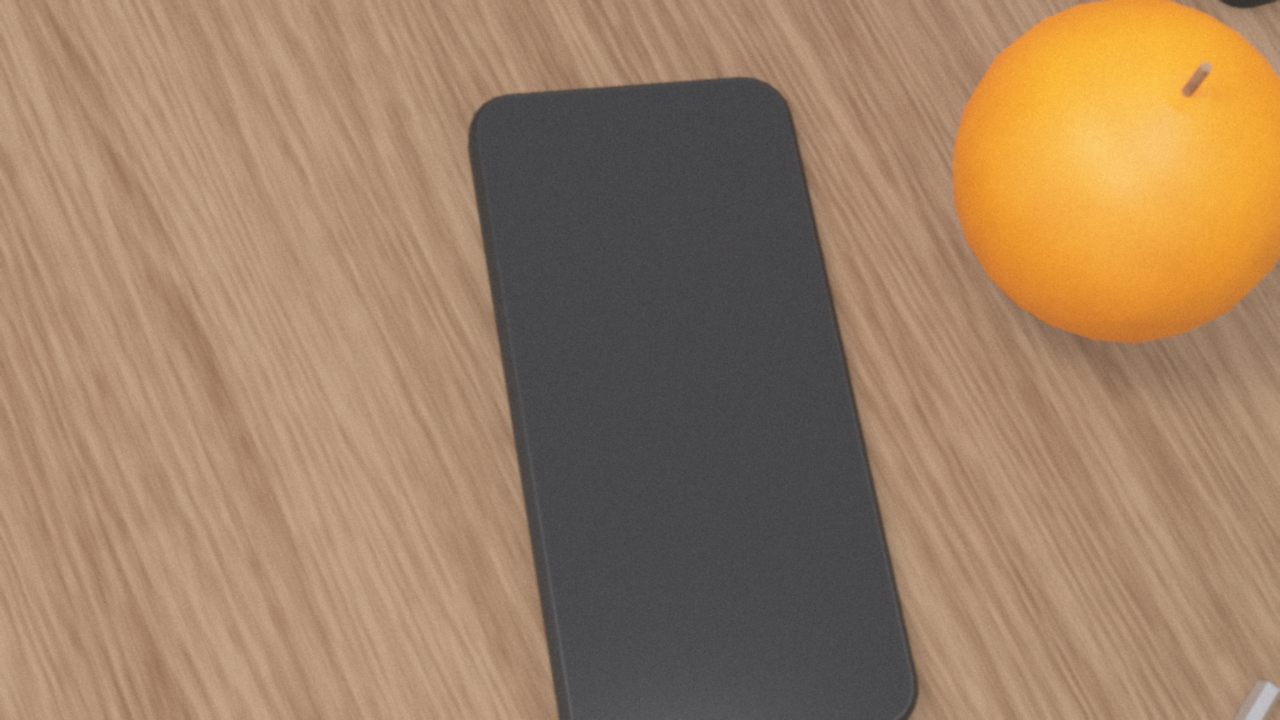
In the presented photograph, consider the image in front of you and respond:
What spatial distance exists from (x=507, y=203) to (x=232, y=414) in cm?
7.7

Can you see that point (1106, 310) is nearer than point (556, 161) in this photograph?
Yes

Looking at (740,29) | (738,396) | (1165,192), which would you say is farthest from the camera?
(740,29)

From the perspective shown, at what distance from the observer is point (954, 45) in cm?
52.1

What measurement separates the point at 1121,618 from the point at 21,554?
235 millimetres

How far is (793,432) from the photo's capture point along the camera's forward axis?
46.6cm

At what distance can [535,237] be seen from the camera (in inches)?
18.67

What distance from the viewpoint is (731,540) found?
0.454m

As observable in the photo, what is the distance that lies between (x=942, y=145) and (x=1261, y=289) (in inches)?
3.26

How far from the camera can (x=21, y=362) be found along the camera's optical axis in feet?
1.487

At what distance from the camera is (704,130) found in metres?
0.491

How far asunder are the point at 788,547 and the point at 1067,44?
122mm

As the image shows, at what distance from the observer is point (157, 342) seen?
46.0cm

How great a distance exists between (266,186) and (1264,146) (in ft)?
0.708

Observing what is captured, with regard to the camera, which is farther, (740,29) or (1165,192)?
(740,29)

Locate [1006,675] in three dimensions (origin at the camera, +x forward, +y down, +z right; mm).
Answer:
(460, 68, 79)

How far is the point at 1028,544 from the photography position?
18.62 inches

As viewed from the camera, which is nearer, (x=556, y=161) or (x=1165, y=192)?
(x=1165, y=192)

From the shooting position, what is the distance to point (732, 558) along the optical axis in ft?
1.483

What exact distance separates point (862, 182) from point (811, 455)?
0.075m

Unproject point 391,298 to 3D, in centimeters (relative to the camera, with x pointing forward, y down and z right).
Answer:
(47.2, -1.4, -5.5)

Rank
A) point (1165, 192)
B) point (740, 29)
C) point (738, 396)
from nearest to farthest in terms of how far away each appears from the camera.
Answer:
point (1165, 192) < point (738, 396) < point (740, 29)

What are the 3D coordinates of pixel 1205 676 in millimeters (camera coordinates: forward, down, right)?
(467, 69, 123)
